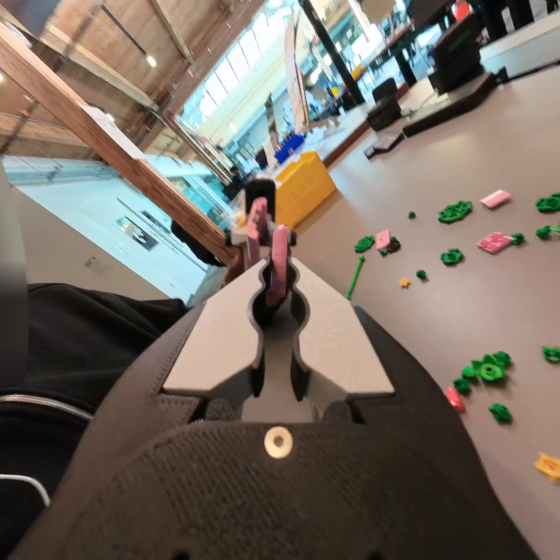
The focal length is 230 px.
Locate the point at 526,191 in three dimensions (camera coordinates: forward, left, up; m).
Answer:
(0.201, -0.211, 0.076)

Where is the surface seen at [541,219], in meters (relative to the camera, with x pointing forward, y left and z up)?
(0.177, -0.196, 0.046)

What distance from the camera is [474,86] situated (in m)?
0.362

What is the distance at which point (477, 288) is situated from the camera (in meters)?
0.176

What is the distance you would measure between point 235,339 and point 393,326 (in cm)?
17.1

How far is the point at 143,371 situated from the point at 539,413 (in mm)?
177

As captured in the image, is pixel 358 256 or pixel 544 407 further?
pixel 358 256

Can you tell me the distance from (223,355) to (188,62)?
6.939 m

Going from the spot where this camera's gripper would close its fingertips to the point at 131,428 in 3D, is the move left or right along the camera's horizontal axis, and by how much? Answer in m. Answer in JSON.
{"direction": "left", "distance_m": 0.035}

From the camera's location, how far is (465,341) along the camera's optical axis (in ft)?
0.518

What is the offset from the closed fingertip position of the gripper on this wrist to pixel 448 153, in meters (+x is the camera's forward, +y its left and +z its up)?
(0.175, -0.235, 0.162)

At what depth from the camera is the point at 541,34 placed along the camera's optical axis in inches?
14.55

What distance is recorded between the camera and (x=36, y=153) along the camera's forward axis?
3.708 meters

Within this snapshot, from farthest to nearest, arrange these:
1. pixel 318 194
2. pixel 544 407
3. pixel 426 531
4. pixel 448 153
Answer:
pixel 318 194, pixel 448 153, pixel 544 407, pixel 426 531

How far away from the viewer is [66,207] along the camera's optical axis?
11.431 feet

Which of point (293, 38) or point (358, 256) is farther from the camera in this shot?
point (293, 38)

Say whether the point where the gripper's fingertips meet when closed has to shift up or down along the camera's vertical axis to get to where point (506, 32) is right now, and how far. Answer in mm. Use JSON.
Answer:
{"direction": "up", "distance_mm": 1796}

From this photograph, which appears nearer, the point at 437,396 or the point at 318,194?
the point at 437,396

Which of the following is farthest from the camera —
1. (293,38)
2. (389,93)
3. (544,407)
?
(293,38)

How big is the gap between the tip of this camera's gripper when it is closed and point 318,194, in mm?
461

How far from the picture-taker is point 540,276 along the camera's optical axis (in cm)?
15.3

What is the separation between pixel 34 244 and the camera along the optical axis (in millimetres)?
3205

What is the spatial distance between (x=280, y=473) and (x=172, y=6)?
6031 mm

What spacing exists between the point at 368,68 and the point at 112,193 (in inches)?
190.48

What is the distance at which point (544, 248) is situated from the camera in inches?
6.37

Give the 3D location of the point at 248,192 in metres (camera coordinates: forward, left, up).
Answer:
(0.334, 0.045, 0.124)

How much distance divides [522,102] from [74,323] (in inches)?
24.45
